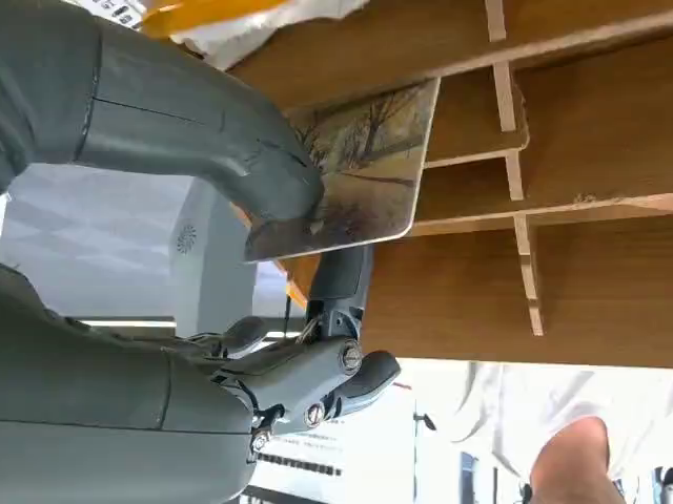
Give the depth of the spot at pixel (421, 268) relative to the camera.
About 238 millimetres.
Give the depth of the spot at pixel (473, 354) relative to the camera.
About 213 millimetres.
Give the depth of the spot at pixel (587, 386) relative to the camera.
About 723 millimetres.
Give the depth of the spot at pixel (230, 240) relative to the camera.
About 1398 millimetres.
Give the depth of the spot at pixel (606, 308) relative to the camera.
About 199 millimetres.
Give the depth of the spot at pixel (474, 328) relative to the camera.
About 217 millimetres.
